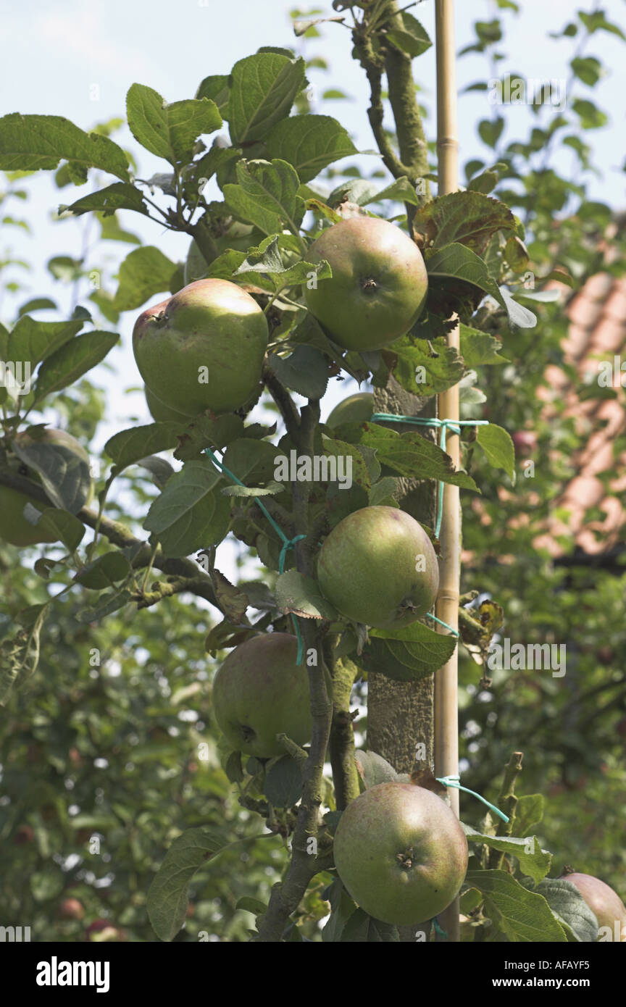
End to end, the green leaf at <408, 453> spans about 85 millimetres.
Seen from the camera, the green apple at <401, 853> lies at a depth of 791 millimetres.
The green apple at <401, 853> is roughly 76 millimetres across.
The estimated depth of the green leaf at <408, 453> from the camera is 867 millimetres.
